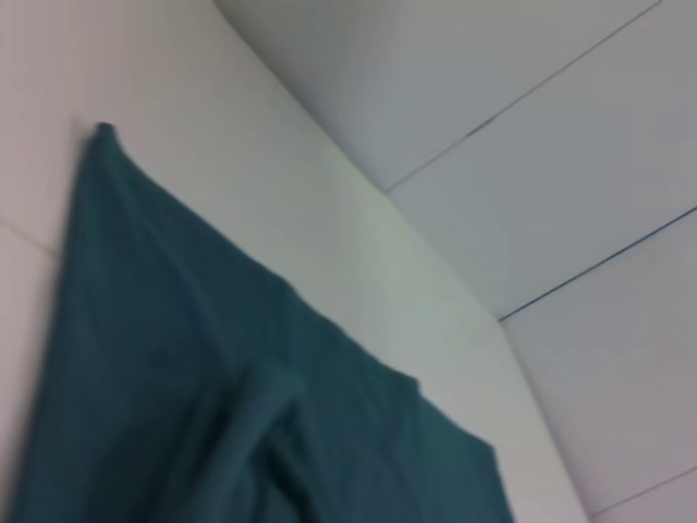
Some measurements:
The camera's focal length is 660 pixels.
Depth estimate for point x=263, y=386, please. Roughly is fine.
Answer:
35cm
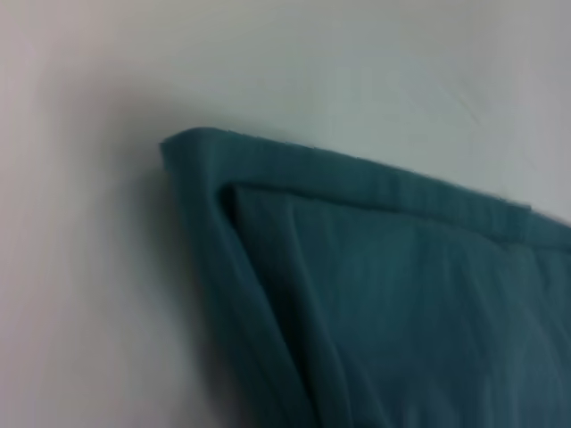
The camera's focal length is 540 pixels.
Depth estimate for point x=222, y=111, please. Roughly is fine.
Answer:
22cm
